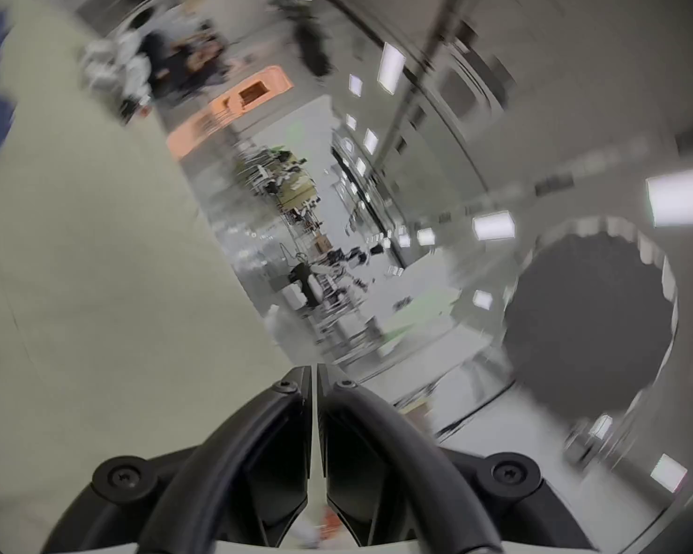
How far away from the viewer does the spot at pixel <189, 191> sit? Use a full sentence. The scene depth at the spot at pixel <189, 191> is 31.8 inches.
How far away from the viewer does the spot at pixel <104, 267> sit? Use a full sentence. The scene depth at the spot at pixel <104, 267> is 12.5 inches.
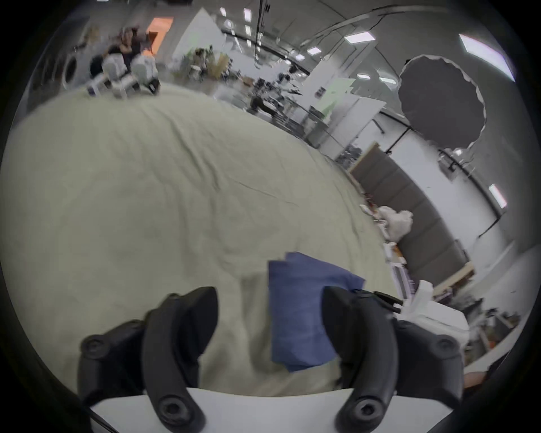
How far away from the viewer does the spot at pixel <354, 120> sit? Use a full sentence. The scene depth at the spot at pixel <354, 120> is 98.3 inches.
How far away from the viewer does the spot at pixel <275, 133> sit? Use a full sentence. The scene depth at the spot at pixel <275, 133> is 30.3 inches.
